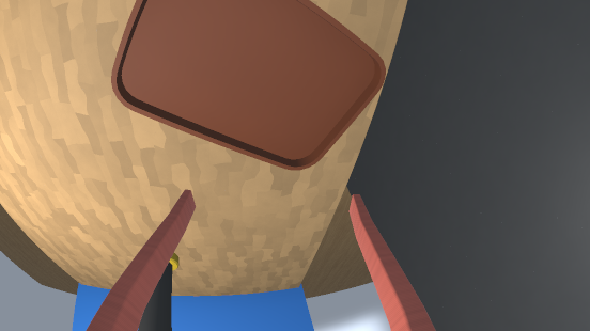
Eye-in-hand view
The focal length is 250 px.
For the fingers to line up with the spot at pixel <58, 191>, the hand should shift 38.9 centimeters to the left.
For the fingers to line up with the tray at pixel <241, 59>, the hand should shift 3.9 centimeters to the left.
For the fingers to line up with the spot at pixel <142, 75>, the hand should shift 14.3 centimeters to the left.
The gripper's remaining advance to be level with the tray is 14.5 centimeters.
